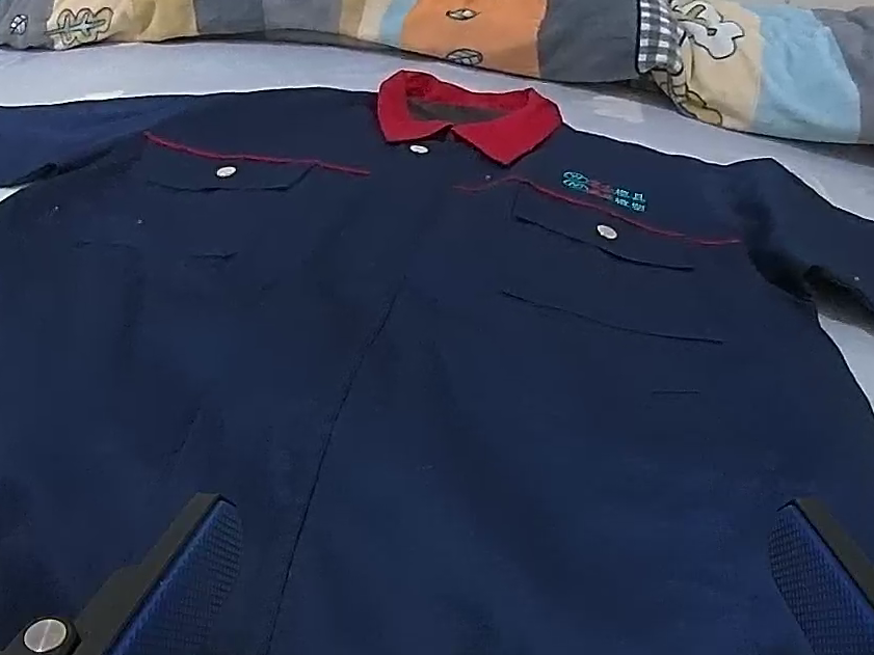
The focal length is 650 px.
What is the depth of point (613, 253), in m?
0.413
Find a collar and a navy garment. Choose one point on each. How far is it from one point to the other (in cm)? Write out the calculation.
Collar: at (520, 121), depth ≈ 55.7 cm
Navy garment: at (508, 384), depth ≈ 29.3 cm
Gap in the image plane ≈ 20.5 cm
Depth gap = 55.7 − 29.3 = 26.4 cm
Straight-line distance = √(gap in the image plane² + depth gap²) = √(20.5² + 26.4²) = 33.4 cm
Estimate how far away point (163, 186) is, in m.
0.414
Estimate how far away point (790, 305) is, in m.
0.378
